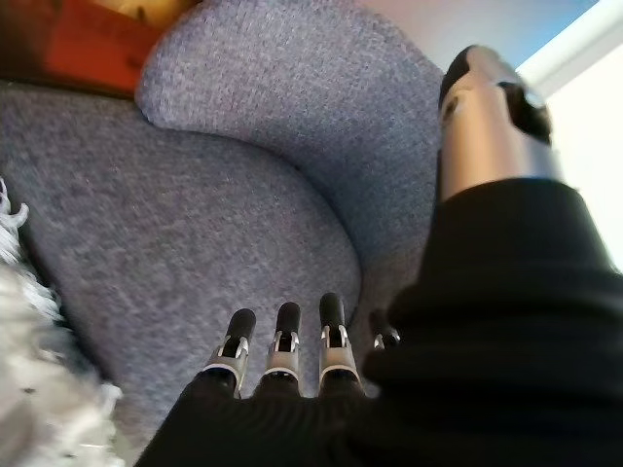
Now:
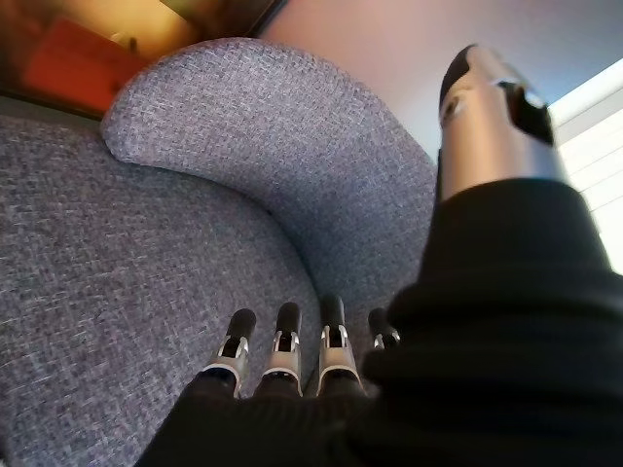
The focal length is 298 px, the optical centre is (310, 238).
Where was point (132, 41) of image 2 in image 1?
[140, 9]
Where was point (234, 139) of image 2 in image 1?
[257, 93]
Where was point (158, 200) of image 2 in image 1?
[197, 161]
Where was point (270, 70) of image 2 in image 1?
[286, 13]
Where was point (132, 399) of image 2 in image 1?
[208, 327]
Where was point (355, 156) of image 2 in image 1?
[379, 96]
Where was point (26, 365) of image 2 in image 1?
[119, 301]
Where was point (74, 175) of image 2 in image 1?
[123, 143]
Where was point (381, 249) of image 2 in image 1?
[412, 190]
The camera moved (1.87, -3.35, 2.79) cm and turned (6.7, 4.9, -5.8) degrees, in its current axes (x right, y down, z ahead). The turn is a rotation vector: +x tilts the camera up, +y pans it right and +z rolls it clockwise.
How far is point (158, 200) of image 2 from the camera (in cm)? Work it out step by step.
In image 1: (197, 161)
Lens distortion: small
Corrected for the turn = (197, 161) rotated by (-6.7, -4.9, 5.8) degrees = (177, 183)
Shift in x = 177 - 158 = 19 px
Pixels from centre = 177 - 310 = -133 px
Depth = (focal length × move right - pixels from centre × move ahead) / shift = (298 × 1.87 - (-133) × 2.79) / 19 = (557.26 - (-371.07)) / 19 = 928.33 / 19 = 48.9 cm
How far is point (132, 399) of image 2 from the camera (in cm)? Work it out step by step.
In image 1: (208, 327)
Lens distortion: small
Corrected for the turn = (208, 327) rotated by (-6.7, -4.9, 5.8) degrees = (162, 357)
Shift in y = 357 - 399 = -42 px
Pixels from centre = 357 - 238 = 119 px
Depth = (focal length × move down - pixels from centre × move ahead) / shift = (298 × (-3.35) - 119 × 2.79) / (-42) = (-998.3 - 332.01) / (-42) = -1330.31 / (-42) = 31.7 cm
